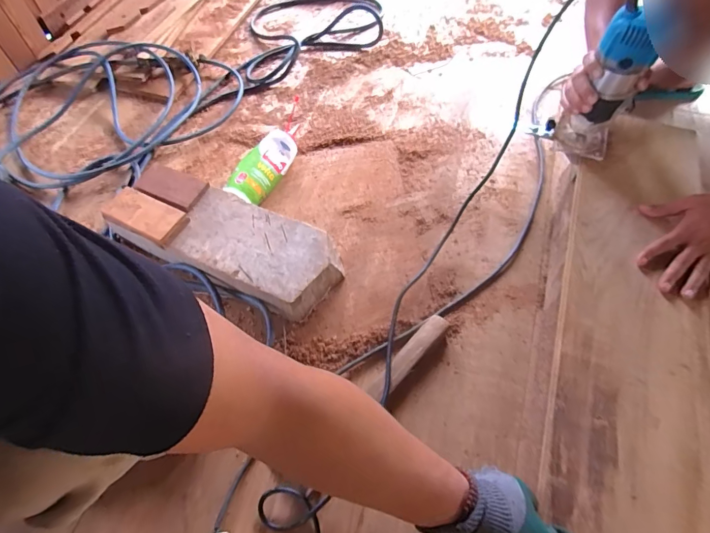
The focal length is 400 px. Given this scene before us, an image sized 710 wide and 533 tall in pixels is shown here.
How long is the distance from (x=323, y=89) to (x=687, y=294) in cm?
77.5

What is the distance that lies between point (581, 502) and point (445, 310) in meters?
0.29

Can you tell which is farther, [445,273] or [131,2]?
[131,2]

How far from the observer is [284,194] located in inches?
30.61

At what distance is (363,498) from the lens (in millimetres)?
330

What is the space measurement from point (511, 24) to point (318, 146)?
63.5 centimetres

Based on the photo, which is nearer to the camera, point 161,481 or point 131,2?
point 161,481

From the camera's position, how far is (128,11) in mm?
1045

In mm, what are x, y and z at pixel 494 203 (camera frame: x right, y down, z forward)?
(257, -117, 769)

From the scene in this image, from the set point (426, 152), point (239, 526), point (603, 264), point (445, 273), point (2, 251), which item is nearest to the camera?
point (2, 251)

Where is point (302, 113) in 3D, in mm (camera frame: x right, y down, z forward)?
(-120, -344, 889)

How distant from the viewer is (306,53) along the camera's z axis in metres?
1.00

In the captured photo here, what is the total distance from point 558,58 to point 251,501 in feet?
3.69

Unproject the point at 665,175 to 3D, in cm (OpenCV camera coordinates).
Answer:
(50.0, -14.8, 69.6)

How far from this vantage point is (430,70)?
971 mm

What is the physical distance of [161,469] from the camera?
527mm

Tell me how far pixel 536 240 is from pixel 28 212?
0.73 metres

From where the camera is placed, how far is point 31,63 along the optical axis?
94.5cm

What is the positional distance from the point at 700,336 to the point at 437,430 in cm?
35.2

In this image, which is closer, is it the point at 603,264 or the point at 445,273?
the point at 603,264

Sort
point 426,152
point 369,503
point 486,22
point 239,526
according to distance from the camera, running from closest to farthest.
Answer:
1. point 369,503
2. point 239,526
3. point 426,152
4. point 486,22

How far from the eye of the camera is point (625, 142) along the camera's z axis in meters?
0.72

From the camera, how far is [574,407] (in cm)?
49.6
